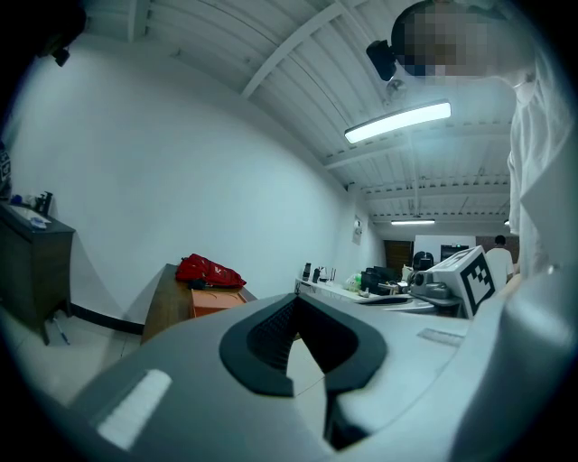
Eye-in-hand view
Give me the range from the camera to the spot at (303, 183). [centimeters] ~201.0 centimeters
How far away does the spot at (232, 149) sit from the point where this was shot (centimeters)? ~125.0 centimeters
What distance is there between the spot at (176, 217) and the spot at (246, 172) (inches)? ~32.5 inches
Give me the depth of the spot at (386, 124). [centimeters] ~103.3 centimeters
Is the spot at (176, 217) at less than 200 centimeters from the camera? yep
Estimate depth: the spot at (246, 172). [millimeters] ~1377 millimeters
